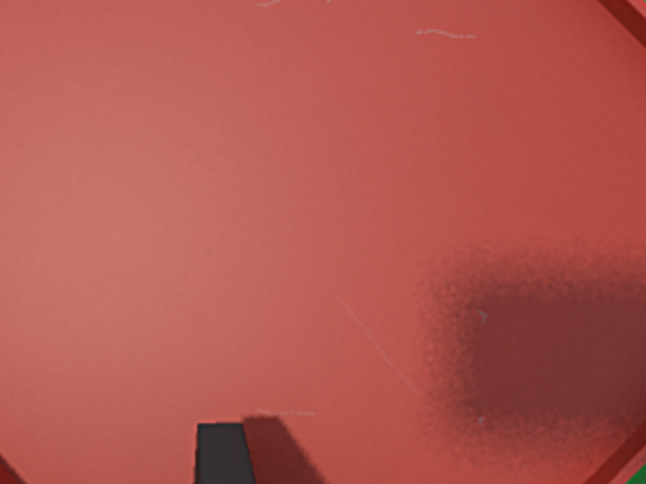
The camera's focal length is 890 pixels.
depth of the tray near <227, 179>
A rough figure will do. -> 16 cm
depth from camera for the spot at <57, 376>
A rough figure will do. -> 16 cm
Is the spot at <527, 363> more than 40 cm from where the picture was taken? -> no
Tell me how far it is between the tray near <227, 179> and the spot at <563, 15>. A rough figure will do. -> 7 cm
